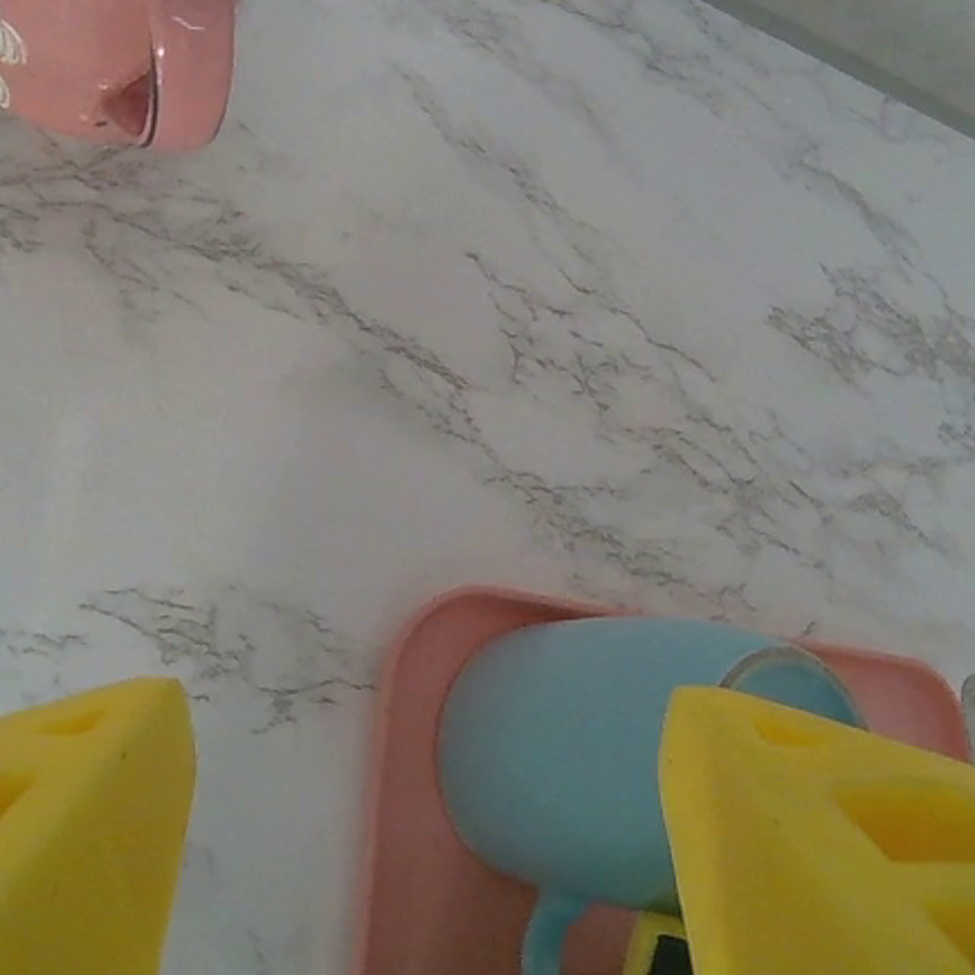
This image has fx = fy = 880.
<question>In this picture, the pink mug at x=93, y=25 is left of the gripper or right? Return JSON.</question>
<answer>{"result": "left"}</answer>
<question>Left/right offset of the blue mug at x=551, y=722 with respect to the end effector in cm? Return JSON. Positive means right.</question>
<answer>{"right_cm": 3}</answer>
<question>Tell me how much farther the gripper must advance to line up with the pink tray at x=441, y=919. [cm] Return JSON.</question>
<answer>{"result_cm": 9}</answer>
<question>Project the fingertip-to-pink mug at x=93, y=25 vector onto the approach axis: how long is it in cm? Return JSON.</question>
<answer>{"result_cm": 18}</answer>
<question>If the end effector should aim straight at the pink tray at x=441, y=919, what in-plane move is needed in cm? Return JSON. Use signs: + is right and up.</question>
<answer>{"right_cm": 0, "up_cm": -18}</answer>
<question>how much further does the gripper need to advance to be level with the blue mug at x=551, y=722
[cm] Return JSON.</question>
<answer>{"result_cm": 10}</answer>
